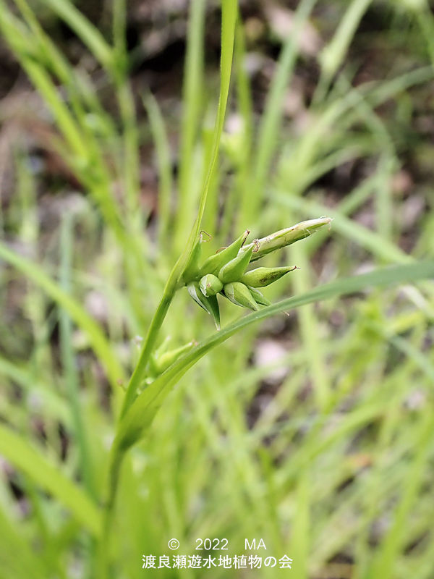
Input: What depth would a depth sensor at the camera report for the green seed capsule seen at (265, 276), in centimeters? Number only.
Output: 11.3
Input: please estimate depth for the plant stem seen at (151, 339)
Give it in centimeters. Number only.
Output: 11.8
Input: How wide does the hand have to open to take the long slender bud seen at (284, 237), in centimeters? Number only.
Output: 0.2
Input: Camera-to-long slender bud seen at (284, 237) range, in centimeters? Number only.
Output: 11.1
